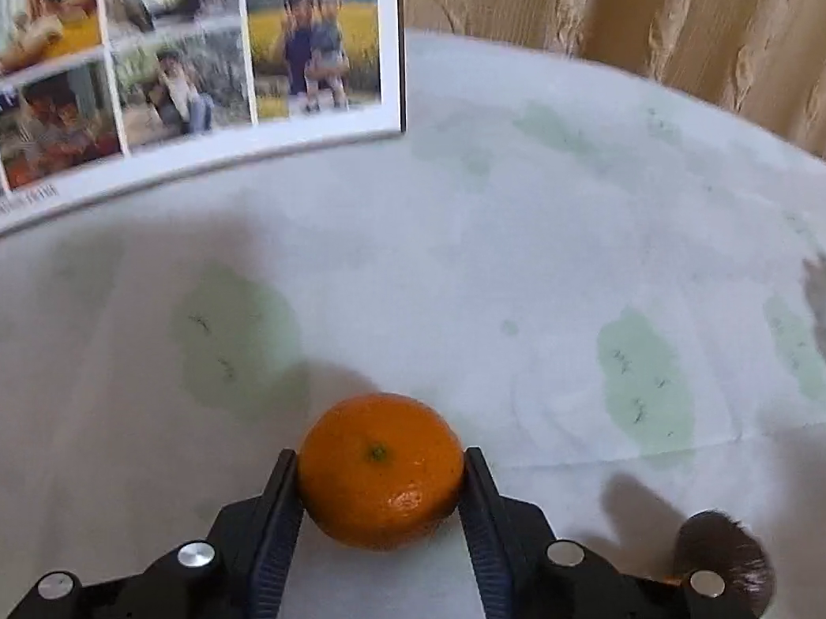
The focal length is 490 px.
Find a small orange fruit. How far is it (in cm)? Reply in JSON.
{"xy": [378, 463], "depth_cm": 10.8}
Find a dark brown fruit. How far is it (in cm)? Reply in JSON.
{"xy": [711, 542], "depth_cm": 10.0}
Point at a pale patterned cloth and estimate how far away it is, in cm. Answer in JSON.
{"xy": [637, 299], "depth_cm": 19.7}
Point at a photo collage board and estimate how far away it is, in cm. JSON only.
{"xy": [133, 46], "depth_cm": 17.0}
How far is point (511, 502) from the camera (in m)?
0.09
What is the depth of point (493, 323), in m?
0.18
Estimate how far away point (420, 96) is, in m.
0.28
